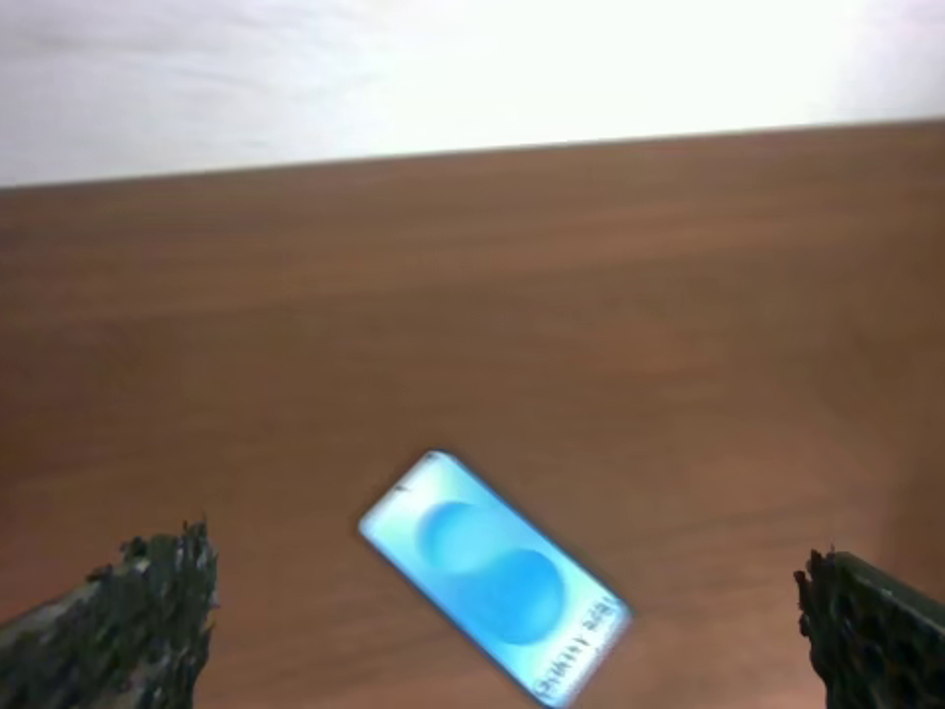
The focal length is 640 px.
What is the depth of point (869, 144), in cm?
65.4
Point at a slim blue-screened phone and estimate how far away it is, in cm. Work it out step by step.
Position in the image: (516, 593)
Endpoints: (395, 486), (595, 664)
Size in the image = √((595 - 395)² + (664 - 486)²) = 268 px
True size ≈ 16.1 cm
Depth = focal length · true size / size in the image = 640 · 16.1 / 268 = 38.4 cm
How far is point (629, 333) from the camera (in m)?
0.501
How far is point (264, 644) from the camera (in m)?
0.363
